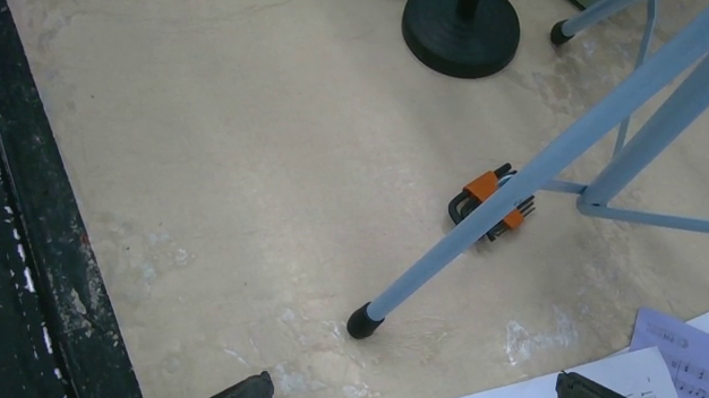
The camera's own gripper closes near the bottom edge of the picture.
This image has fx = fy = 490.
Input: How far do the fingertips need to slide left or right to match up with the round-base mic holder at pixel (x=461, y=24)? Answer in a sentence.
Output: Measured left/right from the fingertips, the round-base mic holder sits 4.2 cm right.
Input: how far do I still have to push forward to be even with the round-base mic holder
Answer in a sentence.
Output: Only counting the approach direction, the round-base mic holder is forward of the fingertip plane by 38.5 cm.
